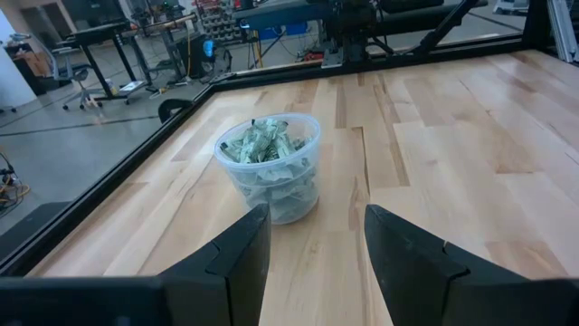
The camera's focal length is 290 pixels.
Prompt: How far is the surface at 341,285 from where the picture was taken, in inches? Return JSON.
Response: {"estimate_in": 8}

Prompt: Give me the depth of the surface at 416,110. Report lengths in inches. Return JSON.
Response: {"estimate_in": 15}

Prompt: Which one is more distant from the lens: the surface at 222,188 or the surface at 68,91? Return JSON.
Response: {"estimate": "surface at 68,91"}

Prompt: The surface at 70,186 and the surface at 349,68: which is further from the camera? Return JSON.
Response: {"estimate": "surface at 70,186"}

